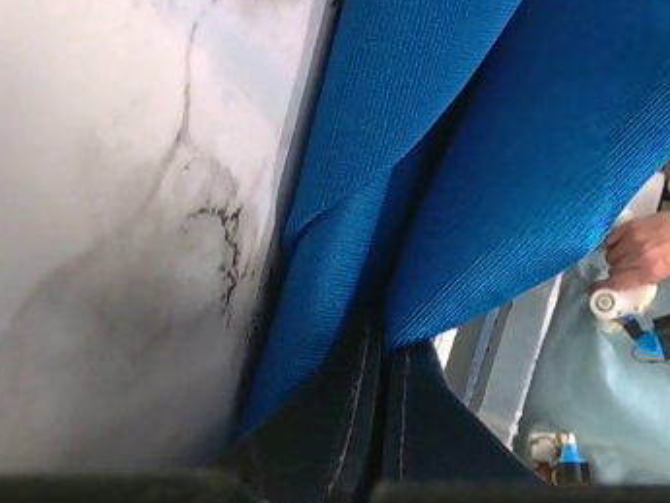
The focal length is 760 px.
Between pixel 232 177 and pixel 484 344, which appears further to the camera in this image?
pixel 484 344

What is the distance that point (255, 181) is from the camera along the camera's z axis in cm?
10.0

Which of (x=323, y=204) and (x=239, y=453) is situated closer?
(x=239, y=453)

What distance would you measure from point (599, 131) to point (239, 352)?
0.070 metres

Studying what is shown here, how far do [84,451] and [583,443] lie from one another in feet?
3.192

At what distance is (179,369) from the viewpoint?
9.5 cm

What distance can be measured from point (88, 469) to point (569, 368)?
97.6 cm

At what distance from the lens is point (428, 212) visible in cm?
13.6

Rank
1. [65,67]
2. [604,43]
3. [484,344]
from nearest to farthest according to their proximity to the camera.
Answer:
1. [65,67]
2. [604,43]
3. [484,344]

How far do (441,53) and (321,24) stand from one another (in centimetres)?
1.8

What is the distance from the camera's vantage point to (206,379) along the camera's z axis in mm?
103

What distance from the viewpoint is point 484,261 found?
126mm

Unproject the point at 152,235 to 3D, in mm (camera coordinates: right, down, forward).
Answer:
(-19, -2, 82)

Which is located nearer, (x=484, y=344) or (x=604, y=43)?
(x=604, y=43)

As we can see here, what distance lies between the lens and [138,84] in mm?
73

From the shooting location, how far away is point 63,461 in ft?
0.259

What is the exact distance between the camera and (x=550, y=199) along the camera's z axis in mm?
125

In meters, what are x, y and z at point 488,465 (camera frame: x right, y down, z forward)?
(0.016, 0.022, 0.078)

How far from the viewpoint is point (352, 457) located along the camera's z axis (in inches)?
3.23

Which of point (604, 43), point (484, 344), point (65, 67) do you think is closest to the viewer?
point (65, 67)

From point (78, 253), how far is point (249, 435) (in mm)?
31

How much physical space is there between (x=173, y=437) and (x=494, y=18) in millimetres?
74

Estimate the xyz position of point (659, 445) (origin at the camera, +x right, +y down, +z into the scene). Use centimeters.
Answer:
(41.2, 24.8, 92.6)
